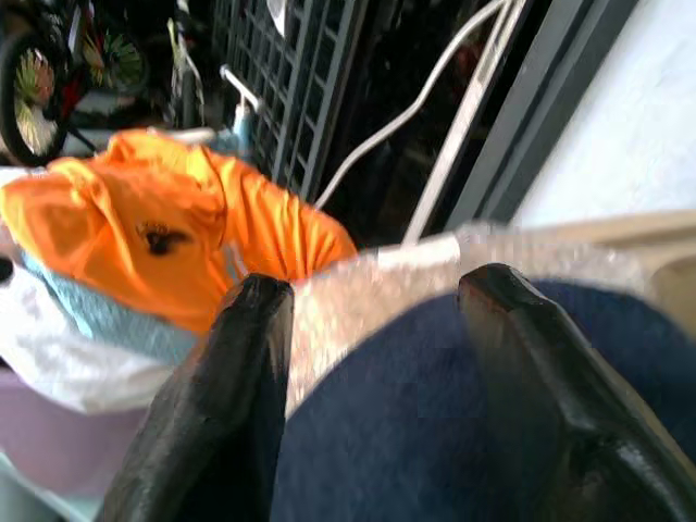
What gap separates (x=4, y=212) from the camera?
1.260 ft

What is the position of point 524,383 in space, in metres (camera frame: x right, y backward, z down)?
(0.028, -0.069, 0.021)

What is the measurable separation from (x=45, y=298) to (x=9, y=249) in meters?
0.054

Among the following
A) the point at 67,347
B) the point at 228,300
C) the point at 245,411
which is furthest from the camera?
the point at 67,347

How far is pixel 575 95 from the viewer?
0.602 meters

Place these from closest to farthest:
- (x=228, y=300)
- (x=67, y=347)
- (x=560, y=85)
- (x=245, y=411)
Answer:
(x=245, y=411), (x=228, y=300), (x=67, y=347), (x=560, y=85)

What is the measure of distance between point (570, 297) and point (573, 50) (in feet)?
1.854

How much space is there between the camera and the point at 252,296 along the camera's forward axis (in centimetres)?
8.4

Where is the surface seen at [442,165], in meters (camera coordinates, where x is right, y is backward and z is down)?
(0.201, -0.965, -0.190)

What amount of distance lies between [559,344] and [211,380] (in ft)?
0.170

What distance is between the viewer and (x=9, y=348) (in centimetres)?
37.1

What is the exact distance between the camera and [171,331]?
0.417 m

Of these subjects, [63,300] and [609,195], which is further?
[609,195]

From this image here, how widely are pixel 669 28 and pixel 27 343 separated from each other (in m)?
0.751

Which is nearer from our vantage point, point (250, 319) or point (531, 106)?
point (250, 319)

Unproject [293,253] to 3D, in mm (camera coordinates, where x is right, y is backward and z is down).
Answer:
(-74, -577, 1)

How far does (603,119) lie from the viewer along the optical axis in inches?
23.93

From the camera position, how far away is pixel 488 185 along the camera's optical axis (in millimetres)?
703

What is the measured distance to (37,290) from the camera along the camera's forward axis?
0.385 meters

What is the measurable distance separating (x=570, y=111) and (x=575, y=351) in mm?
650

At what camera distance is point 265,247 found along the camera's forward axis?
0.578 meters

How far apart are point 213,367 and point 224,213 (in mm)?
527

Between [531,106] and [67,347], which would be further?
[531,106]
